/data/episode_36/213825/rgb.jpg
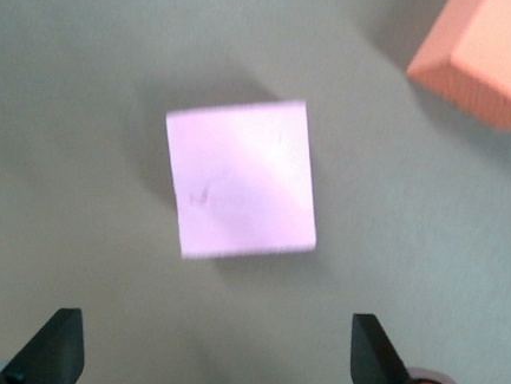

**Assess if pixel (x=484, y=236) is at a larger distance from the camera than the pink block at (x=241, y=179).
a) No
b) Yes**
b

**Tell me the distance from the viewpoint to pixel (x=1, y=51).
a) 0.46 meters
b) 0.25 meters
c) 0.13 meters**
b

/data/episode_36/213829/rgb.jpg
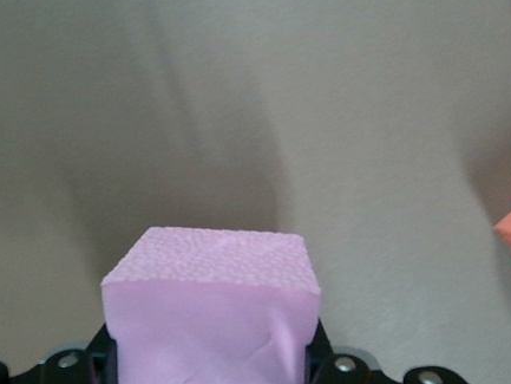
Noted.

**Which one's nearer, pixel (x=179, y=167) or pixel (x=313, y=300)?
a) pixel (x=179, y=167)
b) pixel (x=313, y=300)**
b

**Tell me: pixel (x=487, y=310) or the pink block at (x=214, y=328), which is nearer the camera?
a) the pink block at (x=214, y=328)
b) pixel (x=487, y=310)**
a

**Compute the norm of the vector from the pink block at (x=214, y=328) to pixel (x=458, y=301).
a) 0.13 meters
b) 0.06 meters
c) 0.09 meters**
a

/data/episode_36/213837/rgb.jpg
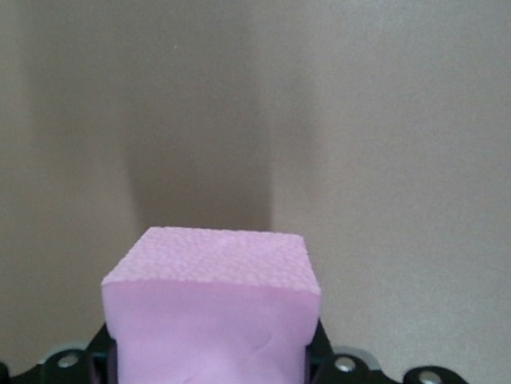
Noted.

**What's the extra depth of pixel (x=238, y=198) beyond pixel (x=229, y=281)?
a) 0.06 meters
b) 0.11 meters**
b

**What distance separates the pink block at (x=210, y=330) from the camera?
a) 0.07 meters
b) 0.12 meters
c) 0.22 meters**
b

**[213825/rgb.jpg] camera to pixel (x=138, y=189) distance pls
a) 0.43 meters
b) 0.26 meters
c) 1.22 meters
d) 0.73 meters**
b

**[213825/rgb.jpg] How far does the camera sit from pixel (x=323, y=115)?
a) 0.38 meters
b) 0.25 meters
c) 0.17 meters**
b

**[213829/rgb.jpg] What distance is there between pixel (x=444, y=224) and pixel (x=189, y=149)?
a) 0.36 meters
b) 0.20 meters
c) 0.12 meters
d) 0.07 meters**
c

